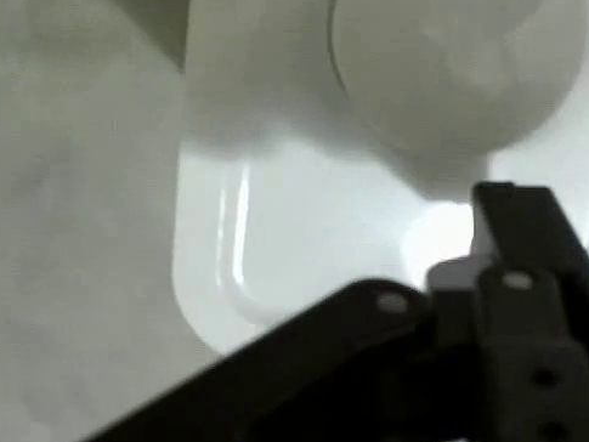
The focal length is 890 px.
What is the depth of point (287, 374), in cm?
10.5
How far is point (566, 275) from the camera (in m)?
0.133
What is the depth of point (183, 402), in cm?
9.9
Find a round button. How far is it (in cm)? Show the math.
Pixel: (460, 16)
Endpoints: (330, 29), (584, 29)
Size in pixels = 584 - 330 = 254 px
Actual size: about 5.1 cm
Depth = focal length * actual size / size in pixels = 890 * 5.1 / 254 = 17.9 cm
